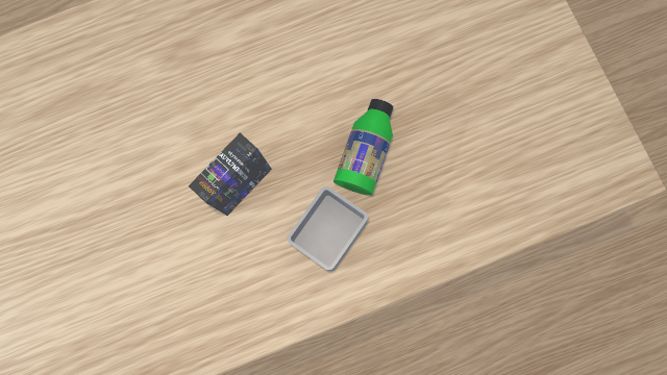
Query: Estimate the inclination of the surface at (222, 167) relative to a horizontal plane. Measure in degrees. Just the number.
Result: 0
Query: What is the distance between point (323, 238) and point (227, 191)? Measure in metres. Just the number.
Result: 0.135
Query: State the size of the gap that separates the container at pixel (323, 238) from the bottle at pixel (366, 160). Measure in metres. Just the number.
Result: 0.011
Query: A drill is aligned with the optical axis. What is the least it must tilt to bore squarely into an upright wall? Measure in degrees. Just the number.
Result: 79
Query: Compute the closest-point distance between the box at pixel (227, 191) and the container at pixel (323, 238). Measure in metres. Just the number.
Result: 0.073
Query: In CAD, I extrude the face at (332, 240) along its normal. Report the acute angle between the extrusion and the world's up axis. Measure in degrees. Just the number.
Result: 0
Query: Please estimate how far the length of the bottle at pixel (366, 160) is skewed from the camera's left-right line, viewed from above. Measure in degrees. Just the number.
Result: 71
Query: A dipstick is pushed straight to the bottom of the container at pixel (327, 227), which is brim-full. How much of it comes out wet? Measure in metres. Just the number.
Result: 0.040
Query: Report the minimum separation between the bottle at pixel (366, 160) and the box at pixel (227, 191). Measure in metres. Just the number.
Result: 0.082
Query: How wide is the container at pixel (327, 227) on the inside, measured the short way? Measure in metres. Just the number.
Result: 0.057
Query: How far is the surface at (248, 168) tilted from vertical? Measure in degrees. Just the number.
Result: 0
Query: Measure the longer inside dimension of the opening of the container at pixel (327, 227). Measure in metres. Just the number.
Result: 0.073
